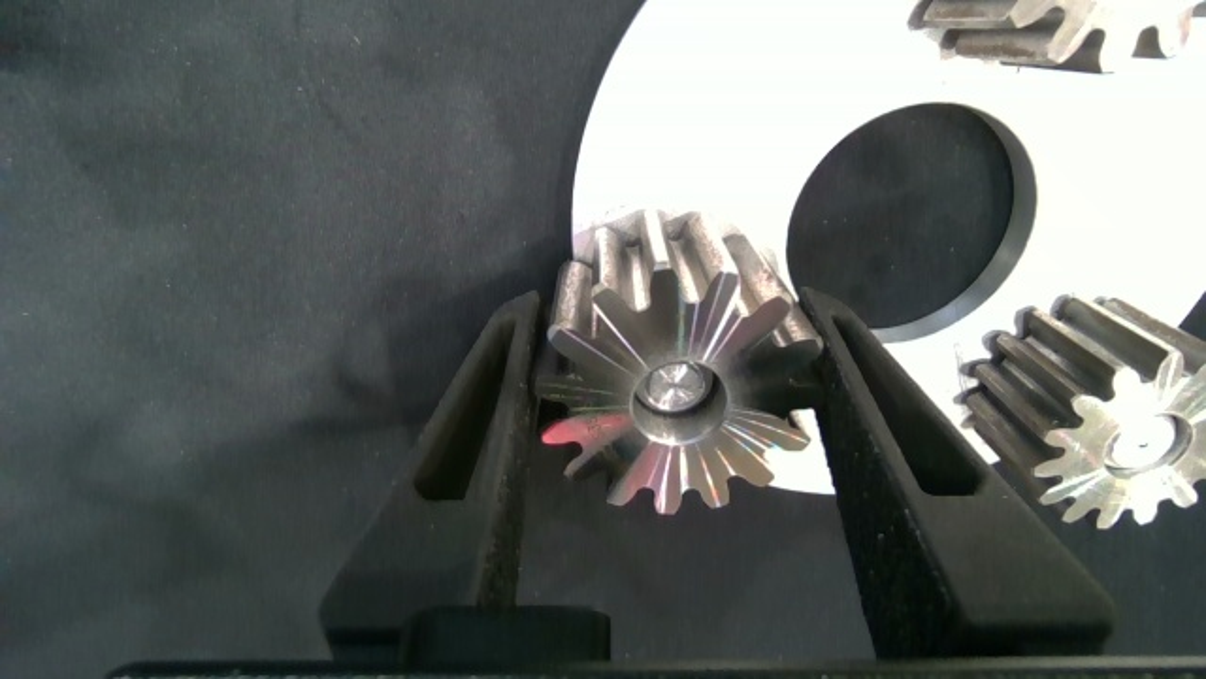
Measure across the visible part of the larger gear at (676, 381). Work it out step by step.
Physical size ≈ 5.6 cm
Opposite edges: (659, 510), (699, 216)
Size in the image = √((699 − 659)² + (510 − 216)²) = 297 px
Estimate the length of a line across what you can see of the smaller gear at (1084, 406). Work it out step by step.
Physical size ≈ 4.5 cm
Opposite edges: (1084, 300), (1084, 515)
Size in the image = 515 − 300 = 215 px
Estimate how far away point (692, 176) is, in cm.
11.9
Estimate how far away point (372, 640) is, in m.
0.063
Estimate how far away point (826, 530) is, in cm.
17.4
